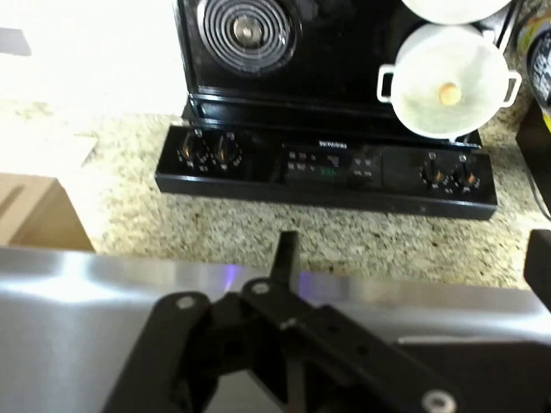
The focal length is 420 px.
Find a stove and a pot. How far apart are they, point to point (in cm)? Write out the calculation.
Stove: pixel (290, 136), depth ≈ 97.8 cm
Pot: pixel (450, 85), depth ≈ 84.6 cm
Gap in the image plane ≈ 34.7 cm
Depth gap = 97.8 - 84.6 = 13.2 cm
Total distance = √(gap in the image plane² + depth gap²) = √(34.7² + 13.2²) = 37.1 cm
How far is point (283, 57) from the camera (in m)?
0.880
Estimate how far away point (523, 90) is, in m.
1.002
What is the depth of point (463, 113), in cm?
89.9
